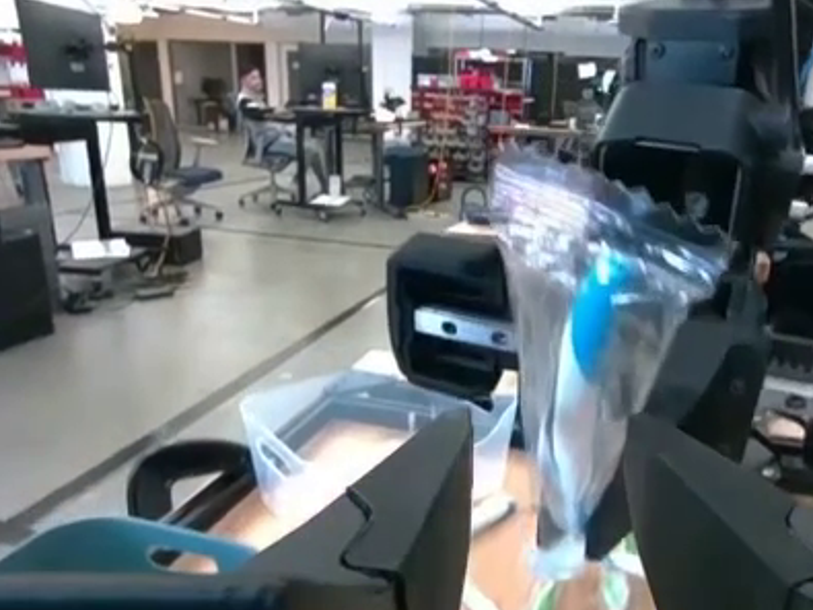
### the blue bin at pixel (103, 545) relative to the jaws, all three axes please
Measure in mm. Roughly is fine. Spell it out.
left by two hundred thirty-three millimetres, then down by one hundred eighty-four millimetres, then forward by two hundred sixteen millimetres

